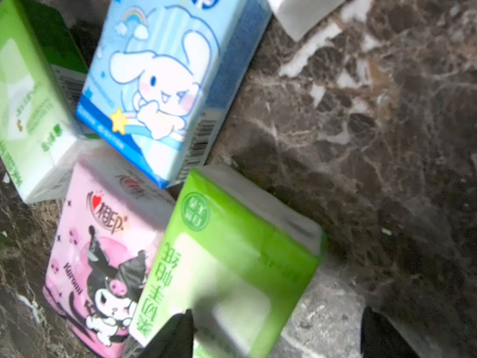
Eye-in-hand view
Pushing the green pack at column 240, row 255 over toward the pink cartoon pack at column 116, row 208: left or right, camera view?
left
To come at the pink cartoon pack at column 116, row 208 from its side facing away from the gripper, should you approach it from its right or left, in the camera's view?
left
